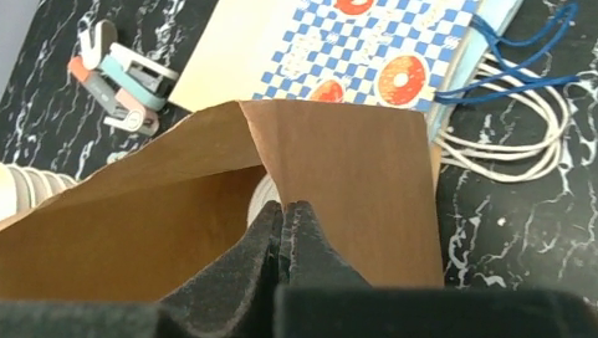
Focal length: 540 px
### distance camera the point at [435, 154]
~46.5 centimeters

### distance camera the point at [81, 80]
~68.1 centimeters

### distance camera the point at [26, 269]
~20.2 centimeters

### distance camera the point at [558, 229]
~41.9 centimeters

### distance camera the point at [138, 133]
~61.3 centimeters

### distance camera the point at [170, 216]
~25.7 centimeters

